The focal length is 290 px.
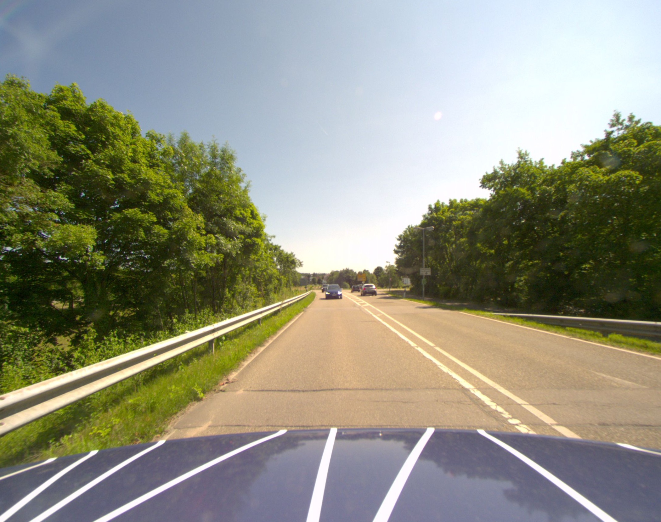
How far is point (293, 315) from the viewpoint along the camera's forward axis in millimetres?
13945

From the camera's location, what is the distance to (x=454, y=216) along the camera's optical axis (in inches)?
1162

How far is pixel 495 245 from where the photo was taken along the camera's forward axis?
22.3 meters

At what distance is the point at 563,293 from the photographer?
15888 mm

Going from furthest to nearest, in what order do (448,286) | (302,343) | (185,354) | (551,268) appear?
(448,286) > (551,268) > (302,343) > (185,354)

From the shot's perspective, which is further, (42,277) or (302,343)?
(42,277)

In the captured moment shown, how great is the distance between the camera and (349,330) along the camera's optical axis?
9.33m

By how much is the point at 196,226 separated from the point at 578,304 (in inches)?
768

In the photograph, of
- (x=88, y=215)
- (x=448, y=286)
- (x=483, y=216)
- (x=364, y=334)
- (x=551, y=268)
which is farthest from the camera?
(x=448, y=286)

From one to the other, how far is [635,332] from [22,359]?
1568cm

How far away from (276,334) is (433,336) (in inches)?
192

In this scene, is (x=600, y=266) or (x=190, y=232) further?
(x=600, y=266)

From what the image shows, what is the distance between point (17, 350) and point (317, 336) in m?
8.24

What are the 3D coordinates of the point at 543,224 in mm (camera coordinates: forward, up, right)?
(16603, 2047, 12315)

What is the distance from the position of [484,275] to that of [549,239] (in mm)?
8292

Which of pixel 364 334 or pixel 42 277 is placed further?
pixel 42 277

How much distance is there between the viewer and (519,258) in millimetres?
19522

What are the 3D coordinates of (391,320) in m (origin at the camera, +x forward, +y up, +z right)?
(11.39, -2.45, 2.48)

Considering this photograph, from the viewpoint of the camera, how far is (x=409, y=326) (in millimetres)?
9860

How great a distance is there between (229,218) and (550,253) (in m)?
17.0

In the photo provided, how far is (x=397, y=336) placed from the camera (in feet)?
27.0

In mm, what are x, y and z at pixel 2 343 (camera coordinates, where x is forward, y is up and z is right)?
(7832, -2286, -9022)

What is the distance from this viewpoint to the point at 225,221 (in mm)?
14679
